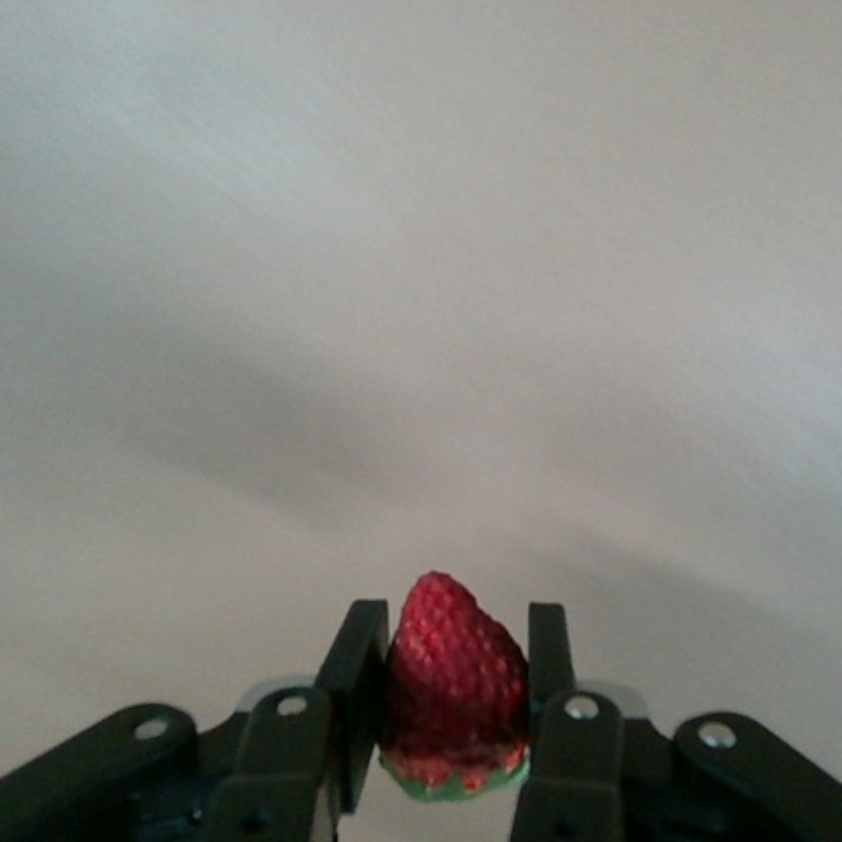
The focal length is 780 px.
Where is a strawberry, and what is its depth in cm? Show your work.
Location: (453, 692)
Edge pixels: (449, 799), (470, 591)
Size in the image = √((470 − 449)² + (799 − 591)²) = 209 px
True size ≈ 3.6 cm
Distance = focal length × true size ÷ size in the image = 780 × 3.6 ÷ 209 = 13.4 cm
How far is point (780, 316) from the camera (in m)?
0.240
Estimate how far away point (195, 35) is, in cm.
23.2
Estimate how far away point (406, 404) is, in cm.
24.5
